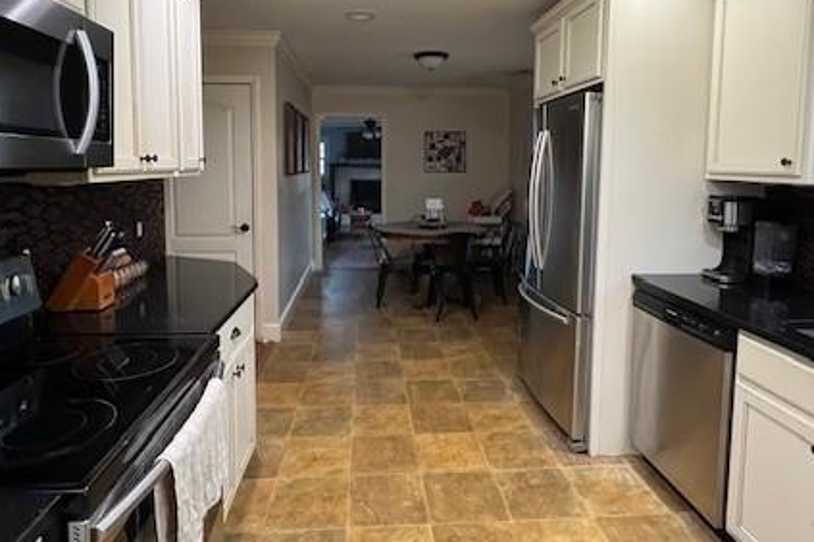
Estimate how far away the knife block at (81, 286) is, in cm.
185.6
